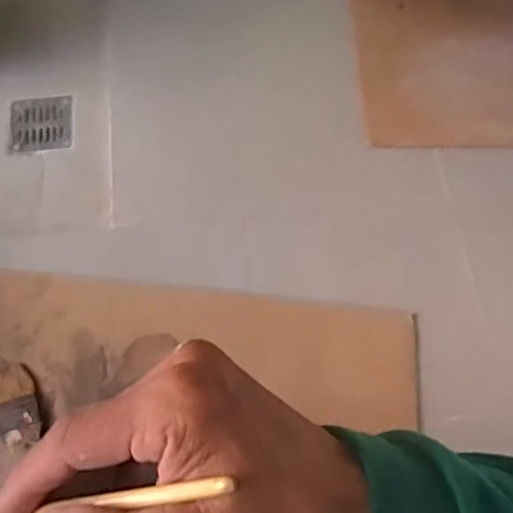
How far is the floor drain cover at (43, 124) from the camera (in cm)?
103.8
